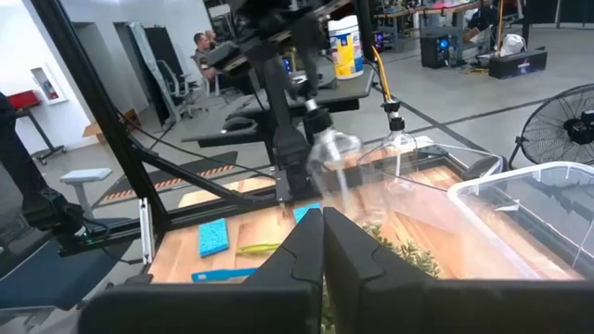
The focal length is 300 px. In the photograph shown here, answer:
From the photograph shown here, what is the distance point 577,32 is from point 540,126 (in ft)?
15.071

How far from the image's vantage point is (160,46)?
514.5 centimetres

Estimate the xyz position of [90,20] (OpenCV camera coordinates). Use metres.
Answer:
(-3.204, -2.330, 4.684)

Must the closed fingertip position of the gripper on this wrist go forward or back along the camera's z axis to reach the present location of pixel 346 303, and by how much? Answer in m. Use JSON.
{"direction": "back", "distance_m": 0.036}

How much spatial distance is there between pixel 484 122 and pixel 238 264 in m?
2.969

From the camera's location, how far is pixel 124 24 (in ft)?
16.449

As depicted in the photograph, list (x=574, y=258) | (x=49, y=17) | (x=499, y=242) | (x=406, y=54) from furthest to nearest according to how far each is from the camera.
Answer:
(x=406, y=54)
(x=49, y=17)
(x=574, y=258)
(x=499, y=242)

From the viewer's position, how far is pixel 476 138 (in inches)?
100.48

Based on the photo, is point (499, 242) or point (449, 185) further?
point (449, 185)

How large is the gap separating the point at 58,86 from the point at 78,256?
15.798ft

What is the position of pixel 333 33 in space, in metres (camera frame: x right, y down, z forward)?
(0.143, -0.491, 1.089)

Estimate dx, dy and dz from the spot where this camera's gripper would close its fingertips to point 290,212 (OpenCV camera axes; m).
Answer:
(-0.019, 0.086, 0.608)

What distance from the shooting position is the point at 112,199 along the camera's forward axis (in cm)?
308.8

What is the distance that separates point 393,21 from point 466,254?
264.66 inches

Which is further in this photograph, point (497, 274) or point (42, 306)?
point (42, 306)

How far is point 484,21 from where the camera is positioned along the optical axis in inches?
178.24

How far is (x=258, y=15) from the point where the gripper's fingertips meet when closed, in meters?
0.309

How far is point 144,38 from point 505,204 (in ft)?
18.851

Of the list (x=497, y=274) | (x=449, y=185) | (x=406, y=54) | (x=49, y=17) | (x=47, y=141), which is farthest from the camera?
(x=406, y=54)

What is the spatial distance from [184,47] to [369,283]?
612.4 cm

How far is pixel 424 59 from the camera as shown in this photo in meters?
4.993

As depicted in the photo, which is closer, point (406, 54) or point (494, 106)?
point (494, 106)

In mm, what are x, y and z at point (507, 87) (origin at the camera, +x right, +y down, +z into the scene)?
(2433, -930, 3406)

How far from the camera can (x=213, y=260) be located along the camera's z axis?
62.7cm

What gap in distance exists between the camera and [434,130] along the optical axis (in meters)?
2.883

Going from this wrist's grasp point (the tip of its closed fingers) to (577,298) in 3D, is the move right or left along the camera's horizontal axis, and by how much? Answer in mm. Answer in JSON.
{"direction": "right", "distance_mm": 23}

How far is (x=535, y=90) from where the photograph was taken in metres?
3.168
